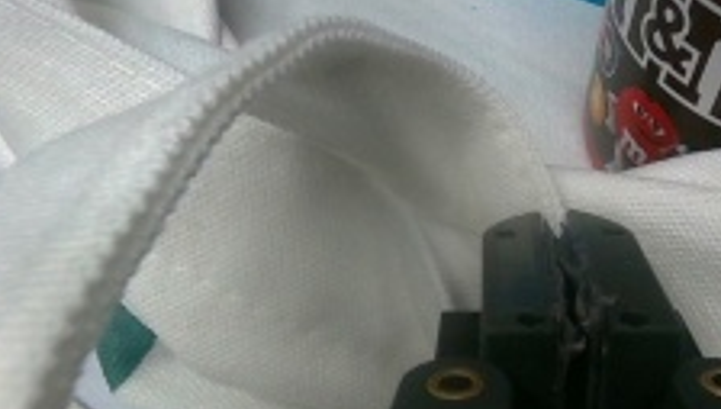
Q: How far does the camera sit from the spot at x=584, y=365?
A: Approximately 7 cm
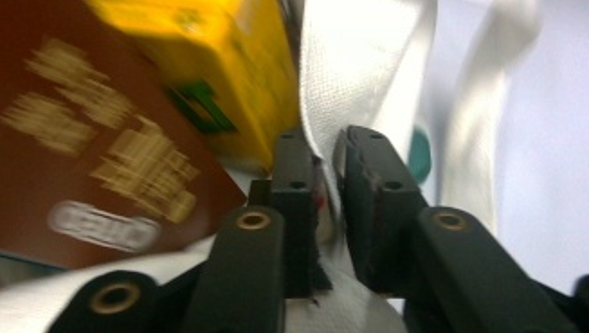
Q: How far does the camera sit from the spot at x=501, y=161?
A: Approximately 18 cm
